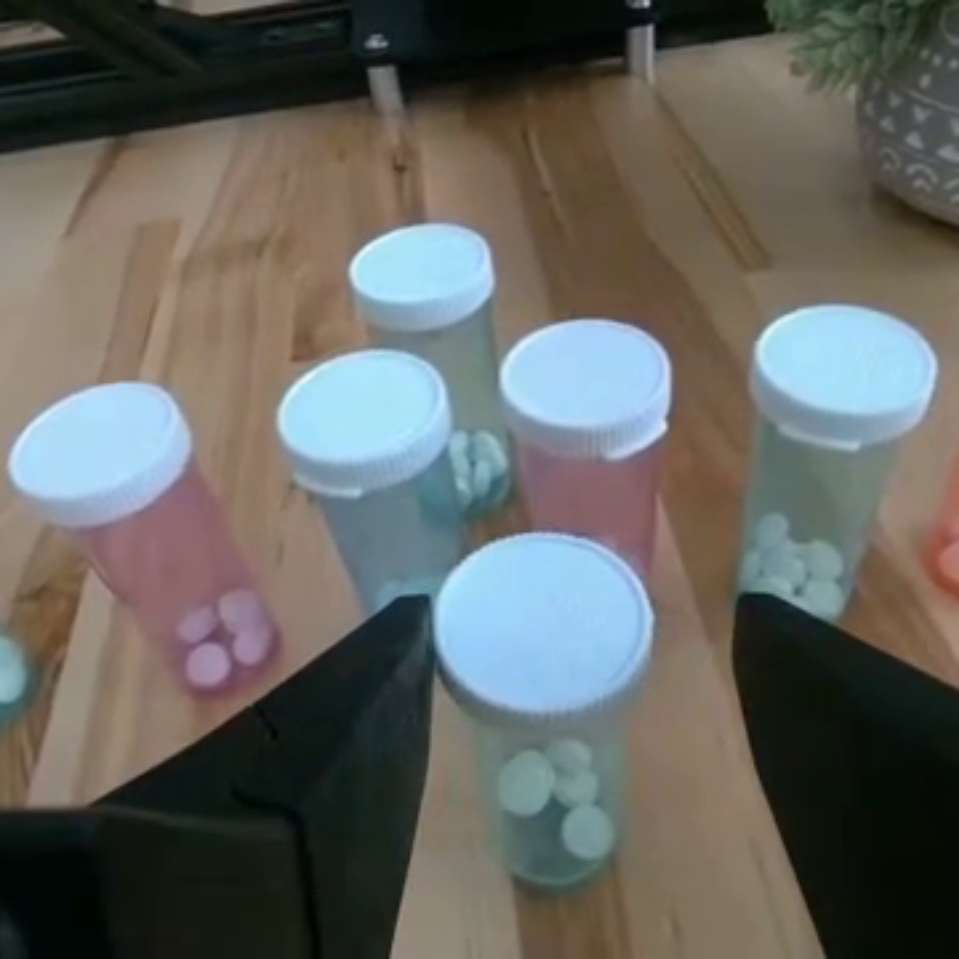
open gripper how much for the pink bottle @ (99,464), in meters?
Around 0.022 meters
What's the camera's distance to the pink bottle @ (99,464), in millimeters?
Around 131 millimeters
